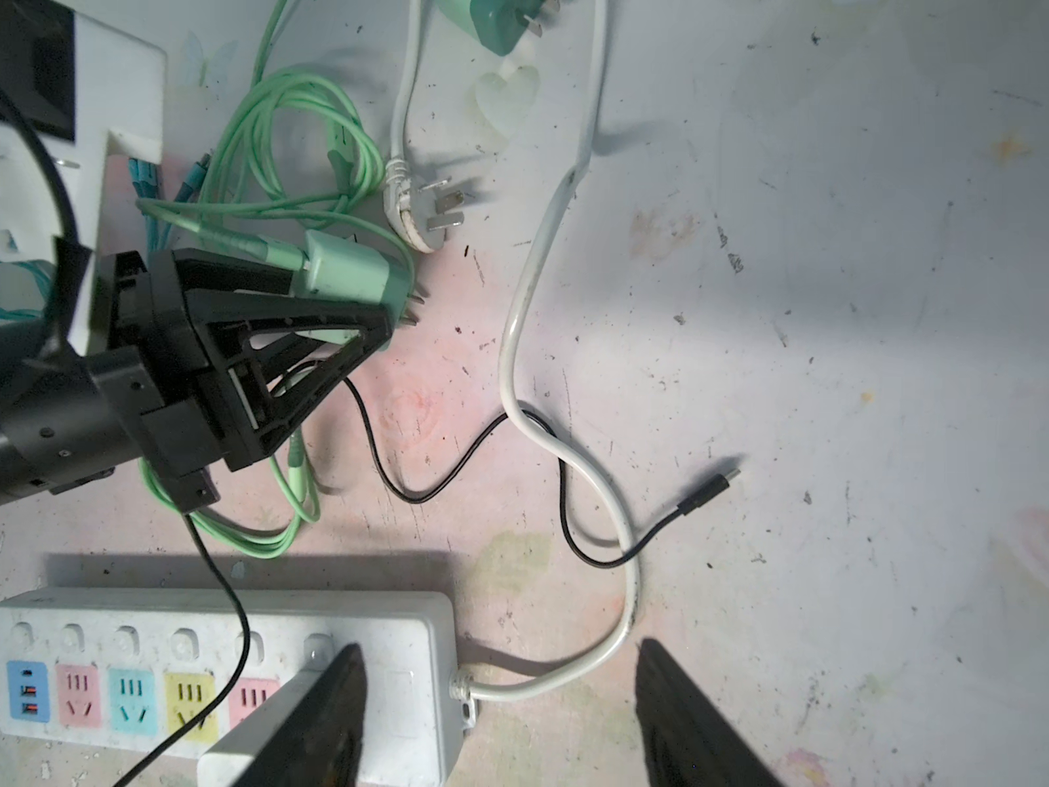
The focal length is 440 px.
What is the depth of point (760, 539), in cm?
19.7
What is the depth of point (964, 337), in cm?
17.8
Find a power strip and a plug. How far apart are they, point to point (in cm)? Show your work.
Power strip: at (118, 660), depth ≈ 25.2 cm
Plug: at (415, 206), depth ≈ 20.7 cm
Difference in the image plane ≈ 28.4 cm
Depth difference = 25.2 − 20.7 = 4.5 cm
Straight-line distance = √(difference in the image plane² + depth difference²) = √(28.4² + 4.5²) = 28.8 cm
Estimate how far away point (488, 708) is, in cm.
22.9
